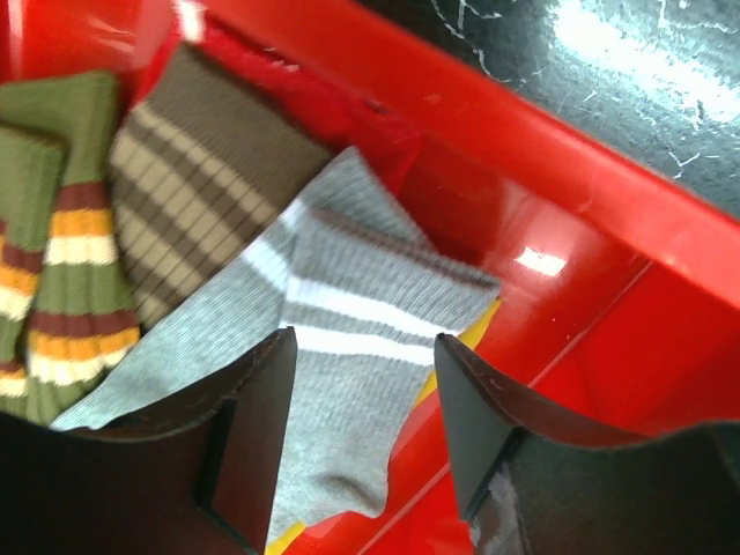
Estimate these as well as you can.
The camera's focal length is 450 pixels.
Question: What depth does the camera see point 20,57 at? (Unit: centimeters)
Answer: 17.8 centimeters

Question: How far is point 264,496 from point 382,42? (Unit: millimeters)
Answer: 101 millimeters

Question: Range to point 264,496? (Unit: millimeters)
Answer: 105 millimeters

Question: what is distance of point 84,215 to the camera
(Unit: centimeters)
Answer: 15.9 centimeters

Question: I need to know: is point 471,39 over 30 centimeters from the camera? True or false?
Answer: False

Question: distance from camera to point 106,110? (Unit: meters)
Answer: 0.158 meters

